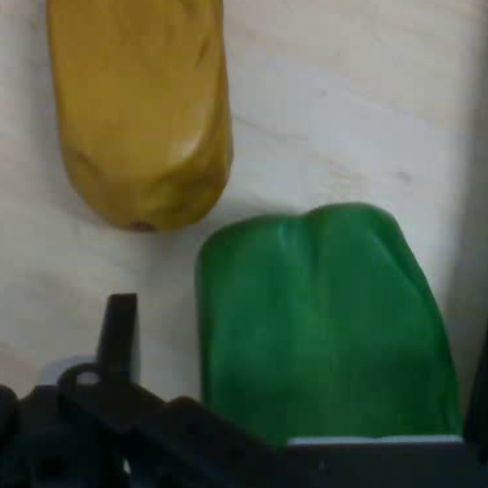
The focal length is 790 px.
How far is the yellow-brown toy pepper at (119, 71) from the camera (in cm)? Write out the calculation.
Actual span: about 4.4 cm
Opposite edges: (53, 76), (226, 64)
Apparent span = sqrt((226 - 53)^2 + (76 - 64)^2) = 173 px
Depth = focal length * actual span / apparent span = 790 * 4.4 / 173 = 20.1 cm
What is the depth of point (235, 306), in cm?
19.1
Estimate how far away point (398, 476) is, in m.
0.110
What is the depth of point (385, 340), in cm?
18.6
